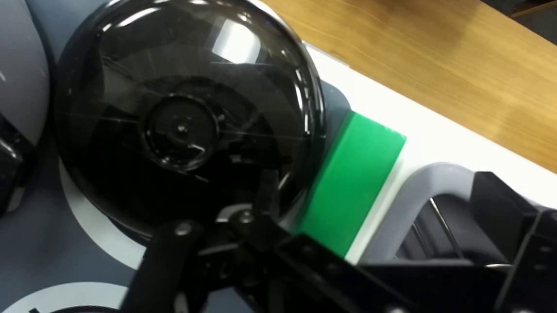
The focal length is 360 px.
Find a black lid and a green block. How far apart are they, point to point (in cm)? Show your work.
Black lid: at (189, 84), depth ≈ 15.3 cm
Green block: at (352, 182), depth ≈ 16.7 cm
Gap in the image plane ≈ 8.4 cm
Depth gap = 16.7 − 15.3 = 1.4 cm
Distance = √(gap in the image plane² + depth gap²) = √(8.4² + 1.4²) = 8.5 cm
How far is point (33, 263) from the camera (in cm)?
17.7
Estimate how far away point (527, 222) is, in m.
0.123
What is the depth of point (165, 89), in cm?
15.2
